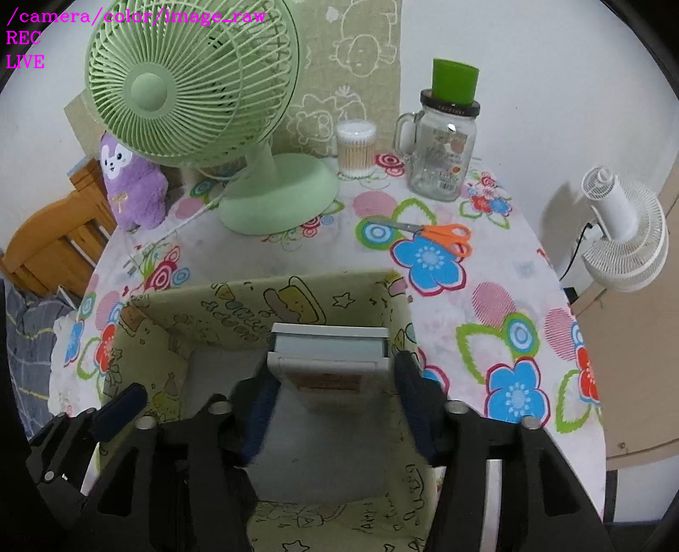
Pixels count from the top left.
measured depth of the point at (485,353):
209 mm
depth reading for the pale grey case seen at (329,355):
92 mm
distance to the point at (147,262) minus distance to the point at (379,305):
141 mm
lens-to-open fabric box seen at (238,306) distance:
158 mm
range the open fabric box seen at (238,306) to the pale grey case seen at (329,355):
90 mm
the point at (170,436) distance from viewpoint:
62 mm
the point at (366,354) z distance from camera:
92 mm
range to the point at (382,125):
357 mm
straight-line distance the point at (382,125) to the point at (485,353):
361 mm
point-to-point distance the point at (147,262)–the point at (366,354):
359 mm
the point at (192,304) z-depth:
153 mm
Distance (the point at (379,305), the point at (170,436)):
134 mm
